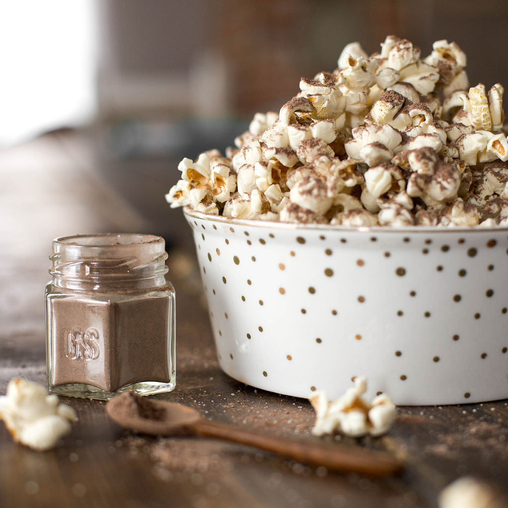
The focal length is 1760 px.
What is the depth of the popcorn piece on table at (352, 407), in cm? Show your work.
Edge pixels: (312, 406), (395, 406)
Actual size parallel to the image plane: about 2.5 cm
Size in the image = 395 - 312 = 83 px
Distance = focal length * actual size / size in the image = 1760 * 2.5 / 83 = 53.0 cm
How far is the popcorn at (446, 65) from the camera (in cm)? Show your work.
Edge pixels: (437, 40), (458, 90)
Actual size parallel to the image plane: about 1.9 cm
Size in the image = sqrt((458 - 437)^2 + (90 - 40)^2) = 54 px
Distance = focal length * actual size / size in the image = 1760 * 1.9 / 54 = 61.9 cm
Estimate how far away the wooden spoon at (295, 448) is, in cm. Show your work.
Edge pixels: (105, 405), (397, 471)
Actual size parallel to the image plane: about 9.0 cm
Size in the image = sqrt((397 - 105)^2 + (471 - 405)^2) = 299 px
Distance = focal length * actual size / size in the image = 1760 * 9.0 / 299 = 53.0 cm
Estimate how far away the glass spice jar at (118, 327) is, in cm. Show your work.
Edge pixels: (106, 233), (106, 400)
Actual size parallel to the image plane: about 5.5 cm
Size in the image = 400 - 233 = 167 px
Distance = focal length * actual size / size in the image = 1760 * 5.5 / 167 = 58.0 cm
